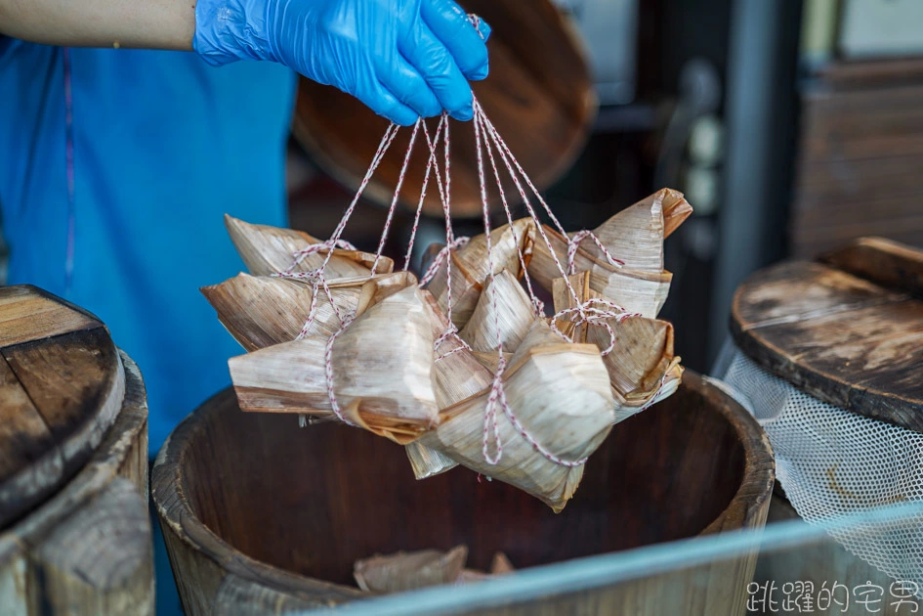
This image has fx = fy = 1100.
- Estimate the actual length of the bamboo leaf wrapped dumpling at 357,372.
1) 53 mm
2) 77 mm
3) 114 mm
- 3) 114 mm
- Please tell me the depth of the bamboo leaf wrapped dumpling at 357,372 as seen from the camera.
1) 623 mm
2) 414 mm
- 1) 623 mm
